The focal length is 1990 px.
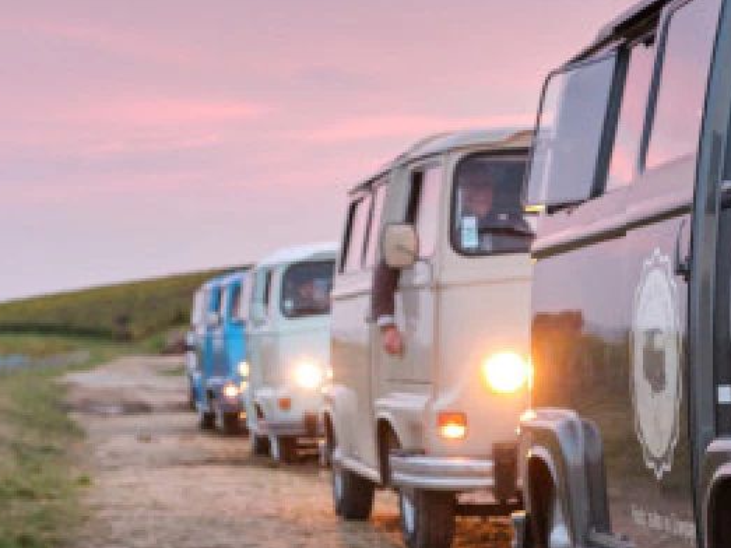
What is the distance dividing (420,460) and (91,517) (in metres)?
5.24

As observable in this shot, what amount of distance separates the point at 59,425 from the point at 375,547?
18619mm

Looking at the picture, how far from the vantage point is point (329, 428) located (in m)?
15.8

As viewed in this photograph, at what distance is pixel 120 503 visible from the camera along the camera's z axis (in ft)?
58.3

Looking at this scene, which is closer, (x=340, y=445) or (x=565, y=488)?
(x=565, y=488)

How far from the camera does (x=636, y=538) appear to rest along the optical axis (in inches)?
296

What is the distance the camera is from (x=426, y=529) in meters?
12.5

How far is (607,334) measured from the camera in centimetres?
790

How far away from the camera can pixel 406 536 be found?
13.0m

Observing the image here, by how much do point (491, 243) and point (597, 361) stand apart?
4107 mm

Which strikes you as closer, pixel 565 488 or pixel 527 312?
pixel 565 488

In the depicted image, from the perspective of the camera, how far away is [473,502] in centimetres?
1224

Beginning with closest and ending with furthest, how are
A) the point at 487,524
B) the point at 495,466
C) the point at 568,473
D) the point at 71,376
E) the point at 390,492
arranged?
the point at 568,473 → the point at 495,466 → the point at 487,524 → the point at 390,492 → the point at 71,376

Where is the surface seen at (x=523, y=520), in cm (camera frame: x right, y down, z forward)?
(75, 117, 941)

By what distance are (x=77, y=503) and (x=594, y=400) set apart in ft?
34.1

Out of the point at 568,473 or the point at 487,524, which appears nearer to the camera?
the point at 568,473

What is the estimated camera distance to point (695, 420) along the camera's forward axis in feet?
21.6

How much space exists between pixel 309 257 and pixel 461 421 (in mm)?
10573

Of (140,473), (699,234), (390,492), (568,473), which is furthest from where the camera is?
(140,473)

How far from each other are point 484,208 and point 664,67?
474cm

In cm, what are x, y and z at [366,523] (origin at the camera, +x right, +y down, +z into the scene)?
(1, 190, 1516)

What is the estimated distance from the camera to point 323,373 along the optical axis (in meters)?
21.2

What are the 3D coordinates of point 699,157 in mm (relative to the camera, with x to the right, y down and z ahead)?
(1115, -391, 6613)
